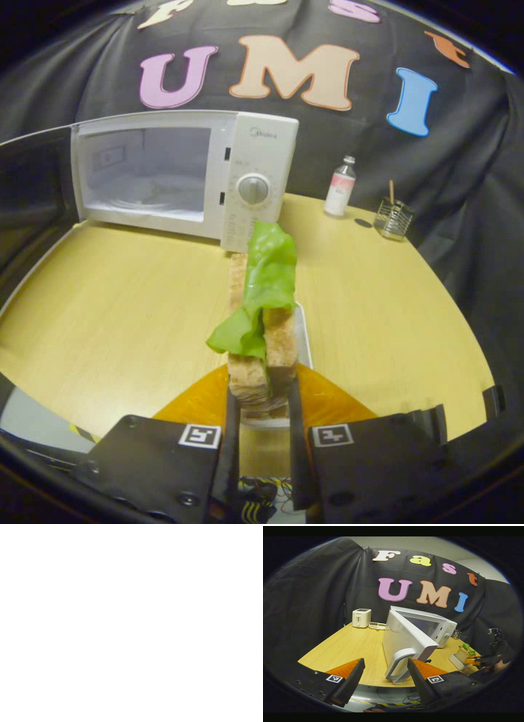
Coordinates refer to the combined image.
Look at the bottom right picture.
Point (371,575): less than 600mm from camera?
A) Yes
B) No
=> B
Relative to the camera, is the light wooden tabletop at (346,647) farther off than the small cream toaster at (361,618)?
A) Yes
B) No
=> B
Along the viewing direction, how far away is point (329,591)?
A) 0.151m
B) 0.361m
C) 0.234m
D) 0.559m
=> D
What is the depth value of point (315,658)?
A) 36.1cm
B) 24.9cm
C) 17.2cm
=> B
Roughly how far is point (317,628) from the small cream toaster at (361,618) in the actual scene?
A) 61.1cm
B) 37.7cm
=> B
